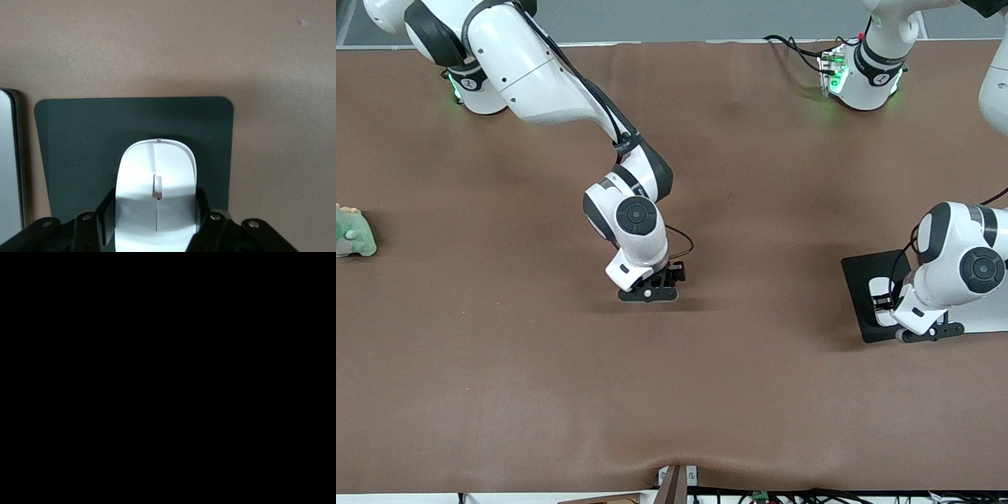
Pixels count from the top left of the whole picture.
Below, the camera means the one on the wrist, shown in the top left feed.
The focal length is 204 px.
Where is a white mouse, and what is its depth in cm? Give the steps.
Location: (156, 197)
Edges: (115, 195), (194, 195)
Span in the image = 194 - 115 = 79 px
Physical span: about 5.5 cm
Distance from the camera = focal length * physical span / span in the image = 204 * 5.5 / 79 = 14.2 cm
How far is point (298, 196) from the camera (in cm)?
17.7
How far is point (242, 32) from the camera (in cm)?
15.0
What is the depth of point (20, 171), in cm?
16.8
